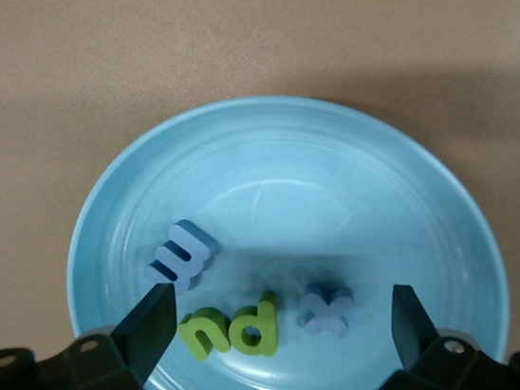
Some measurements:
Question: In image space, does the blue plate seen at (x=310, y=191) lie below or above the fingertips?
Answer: above

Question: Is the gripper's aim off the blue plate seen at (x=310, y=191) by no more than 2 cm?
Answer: no

